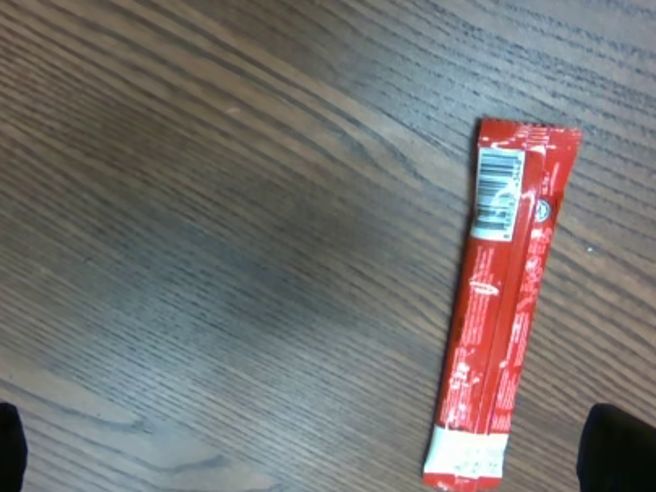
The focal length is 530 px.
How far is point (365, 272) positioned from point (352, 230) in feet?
0.060

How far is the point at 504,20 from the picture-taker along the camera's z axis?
18.4 centimetres

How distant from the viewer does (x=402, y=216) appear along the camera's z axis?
0.669 feet

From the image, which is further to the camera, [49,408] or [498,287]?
[49,408]

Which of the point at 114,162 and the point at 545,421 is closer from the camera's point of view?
the point at 114,162

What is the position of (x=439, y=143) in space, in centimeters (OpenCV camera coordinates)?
(4.1, -3.8, 19.6)

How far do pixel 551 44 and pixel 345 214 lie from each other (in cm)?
9.3

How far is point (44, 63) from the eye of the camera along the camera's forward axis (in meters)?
0.185

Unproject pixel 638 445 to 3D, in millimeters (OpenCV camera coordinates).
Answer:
(45, 29, 78)

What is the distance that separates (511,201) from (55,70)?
17.3 cm

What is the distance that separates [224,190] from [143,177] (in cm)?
3.2

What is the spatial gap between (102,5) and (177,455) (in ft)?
0.622

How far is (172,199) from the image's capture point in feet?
0.658

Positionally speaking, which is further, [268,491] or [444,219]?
[268,491]

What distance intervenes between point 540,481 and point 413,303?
0.349ft

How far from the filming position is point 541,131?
0.192 meters

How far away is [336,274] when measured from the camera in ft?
0.691

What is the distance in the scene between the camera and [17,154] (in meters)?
0.194

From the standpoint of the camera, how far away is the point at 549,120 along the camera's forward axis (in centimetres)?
19.4

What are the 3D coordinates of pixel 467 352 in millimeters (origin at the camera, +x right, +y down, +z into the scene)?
(55, 42, 213)

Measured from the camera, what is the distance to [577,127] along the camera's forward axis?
196 mm
